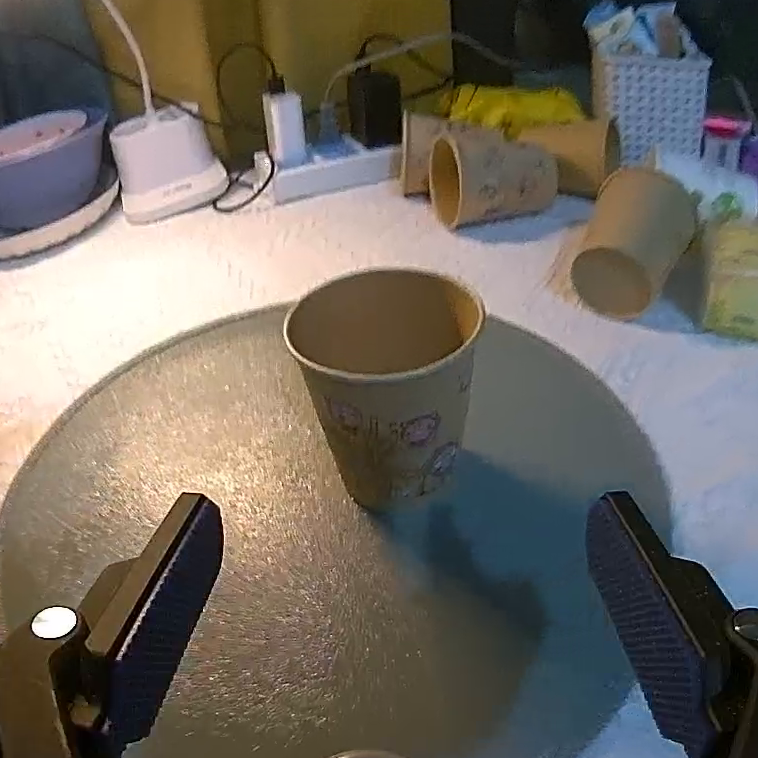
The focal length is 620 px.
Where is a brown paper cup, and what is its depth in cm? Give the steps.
Position in the image: (381, 342)
Opposite edges: (362, 271), (448, 478)
Apparent span = √((448 - 362)² + (478 - 271)²) = 224 px
Physical span ≈ 9.1 cm
Depth = focal length × physical span / apparent span = 620 × 9.1 / 224 = 25.2 cm
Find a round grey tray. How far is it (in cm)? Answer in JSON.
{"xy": [448, 635], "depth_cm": 20.5}
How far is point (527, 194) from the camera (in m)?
0.444
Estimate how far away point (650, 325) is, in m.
0.349
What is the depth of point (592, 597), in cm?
21.3
